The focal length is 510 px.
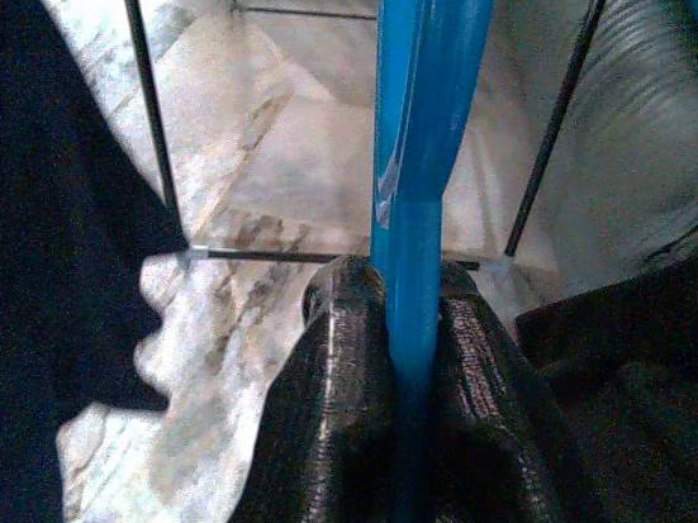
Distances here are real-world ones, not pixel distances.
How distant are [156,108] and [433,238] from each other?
71.3 cm

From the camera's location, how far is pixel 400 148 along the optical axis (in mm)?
61

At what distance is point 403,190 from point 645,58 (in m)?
0.67

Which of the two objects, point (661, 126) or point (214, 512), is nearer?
point (661, 126)

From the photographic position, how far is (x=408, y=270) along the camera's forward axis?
63 millimetres

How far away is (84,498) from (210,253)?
40.2 cm

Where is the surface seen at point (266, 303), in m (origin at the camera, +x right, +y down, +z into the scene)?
(-0.136, 0.069, 0.857)

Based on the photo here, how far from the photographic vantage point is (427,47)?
56mm

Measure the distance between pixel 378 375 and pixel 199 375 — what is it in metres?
0.79

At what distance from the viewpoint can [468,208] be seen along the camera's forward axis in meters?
0.97

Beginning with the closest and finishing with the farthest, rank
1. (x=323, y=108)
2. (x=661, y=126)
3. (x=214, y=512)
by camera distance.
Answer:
(x=661, y=126)
(x=214, y=512)
(x=323, y=108)

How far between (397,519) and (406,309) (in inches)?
1.09

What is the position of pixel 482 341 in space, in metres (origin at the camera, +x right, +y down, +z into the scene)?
(0.017, 0.010, 0.065)

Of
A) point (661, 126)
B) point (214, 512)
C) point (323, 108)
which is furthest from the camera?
point (323, 108)

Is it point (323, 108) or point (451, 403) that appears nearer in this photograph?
point (451, 403)

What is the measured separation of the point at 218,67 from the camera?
1.08 meters

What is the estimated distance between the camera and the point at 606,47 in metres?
0.65

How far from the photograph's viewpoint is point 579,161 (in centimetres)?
71.9

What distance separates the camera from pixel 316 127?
102.9 cm

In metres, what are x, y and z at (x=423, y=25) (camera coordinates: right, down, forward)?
(0.008, -0.025, 0.055)

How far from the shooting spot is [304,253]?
0.91 meters

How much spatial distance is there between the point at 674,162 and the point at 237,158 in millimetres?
712

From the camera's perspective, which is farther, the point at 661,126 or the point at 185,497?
the point at 185,497
